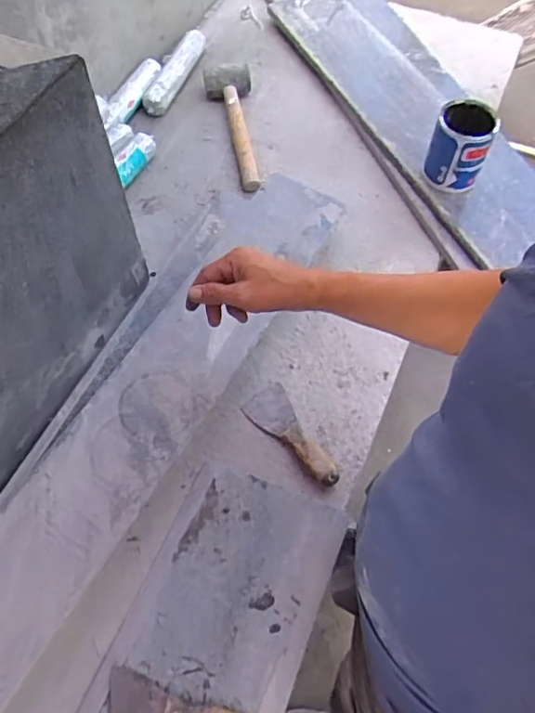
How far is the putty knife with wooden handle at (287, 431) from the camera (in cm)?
83.8
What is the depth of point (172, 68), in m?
1.186
